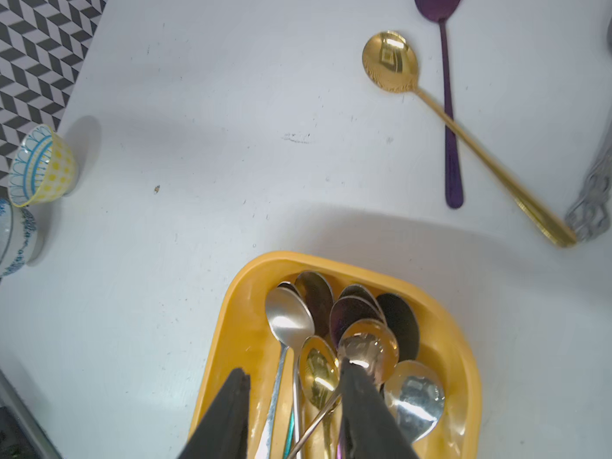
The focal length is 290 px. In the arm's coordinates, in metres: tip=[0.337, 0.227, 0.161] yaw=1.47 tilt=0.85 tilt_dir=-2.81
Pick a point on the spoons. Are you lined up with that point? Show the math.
Spoons: at (287, 321)
Spot straight below the gripper: (346, 343)
Gap right in the picture ≈ -0.046 m
Gap up in the picture ≈ 0.008 m
Picture right, in the arm's axes = (cos(yaw), sin(yaw)) = (cos(1.47), sin(1.47)) = (0.101, 0.995)
Picture up, in the arm's axes = (-sin(yaw), cos(yaw)) = (-0.995, 0.101)
Move = gap right · picture right + gap up · picture up = -0.046 · (0.101, 0.995) + 0.008 · (-0.995, 0.101) = (-0.013, -0.045) m
New position = tip + move = (0.337, 0.227) + (-0.013, -0.045) = (0.324, 0.182) m
Length of the move = √((-0.013)² + (-0.045)²) = 0.047 m
Lined up (within 0.02 m)? 0.047 ≥ 0.02, so no
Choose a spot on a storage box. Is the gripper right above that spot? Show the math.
Storage box: at (246, 299)
Spot straight below the gripper: (346, 343)
Gap right in the picture ≈ -0.077 m
Gap up in the picture ≈ 0.022 m
Picture right, in the arm's axes = (cos(yaw), sin(yaw)) = (cos(1.47), sin(1.47)) = (0.101, 0.995)
Picture up, in the arm's axes = (-sin(yaw), cos(yaw)) = (-0.995, 0.101)
Move = gap right · picture right + gap up · picture up = -0.077 · (0.101, 0.995) + 0.022 · (-0.995, 0.101) = (-0.030, -0.074) m
New position = tip + move = (0.337, 0.227) + (-0.030, -0.074) = (0.307, 0.153) m
Length of the move = √((-0.030)² + (-0.074)²) = 0.080 m
Lined up (within 0.02 m)? 0.080 ≥ 0.02, so no
